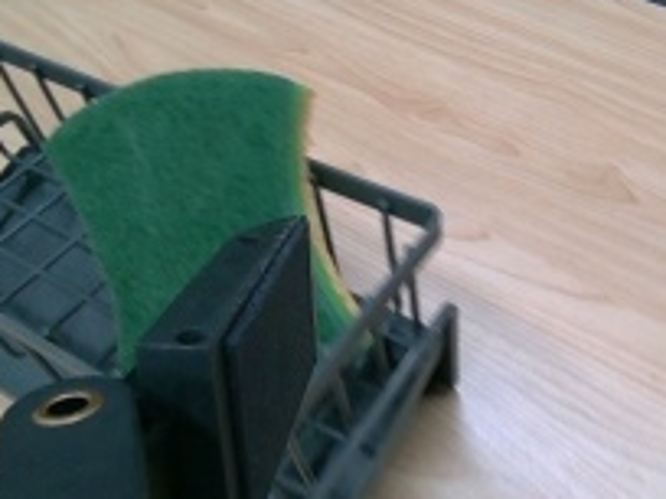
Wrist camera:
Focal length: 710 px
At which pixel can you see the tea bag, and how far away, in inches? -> I can't see the tea bag here.
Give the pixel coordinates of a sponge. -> (174, 197)
